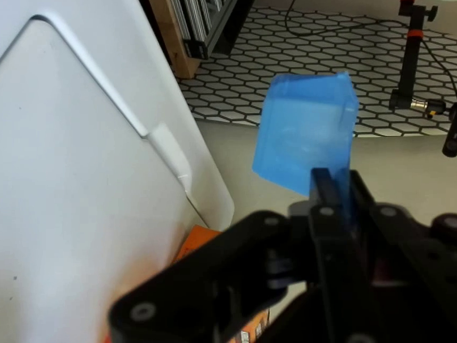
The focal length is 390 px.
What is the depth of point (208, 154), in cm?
59.4
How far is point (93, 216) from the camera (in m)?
0.347
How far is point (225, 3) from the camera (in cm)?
68.3
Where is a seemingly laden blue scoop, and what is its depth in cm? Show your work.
Location: (309, 114)
Edges: (298, 192), (312, 76)
Size in the image = √((312 − 298)² + (192 − 76)²) = 117 px
Actual size ≈ 5.3 cm
Distance from the camera = focal length × actual size ÷ size in the image = 390 × 5.3 ÷ 117 = 17.7 cm
